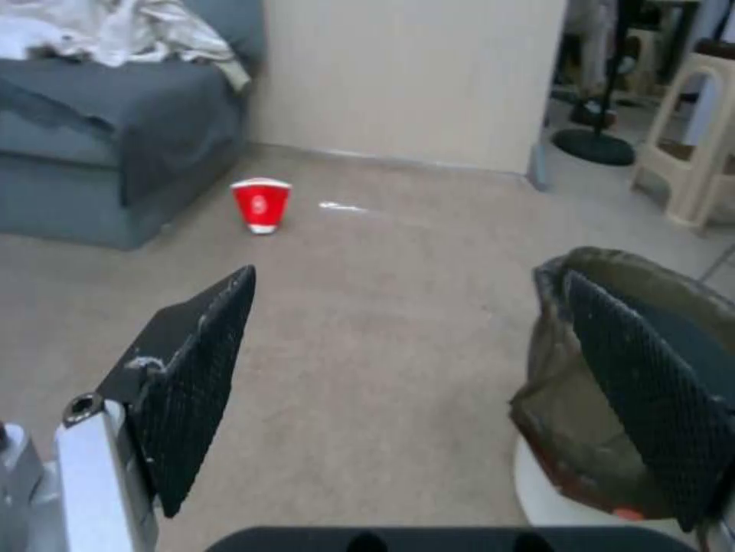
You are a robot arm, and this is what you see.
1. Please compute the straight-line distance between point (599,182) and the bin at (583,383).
146.4 cm
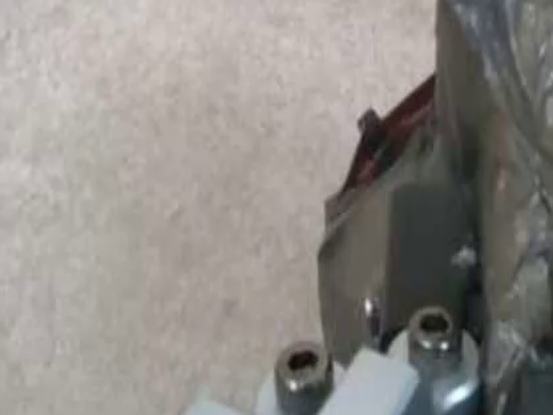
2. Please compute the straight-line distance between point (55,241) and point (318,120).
18.7 cm
